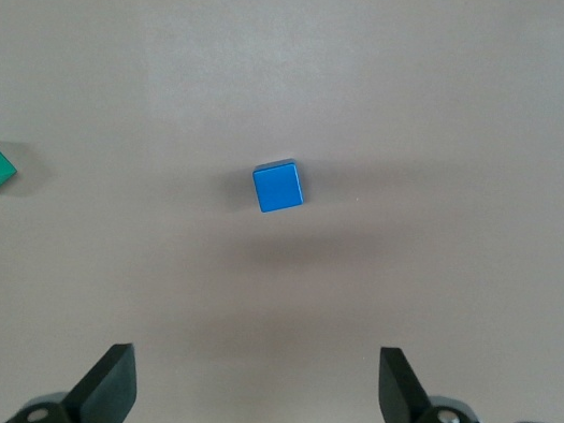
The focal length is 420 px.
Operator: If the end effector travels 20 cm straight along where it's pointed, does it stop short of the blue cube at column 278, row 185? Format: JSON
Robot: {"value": true}
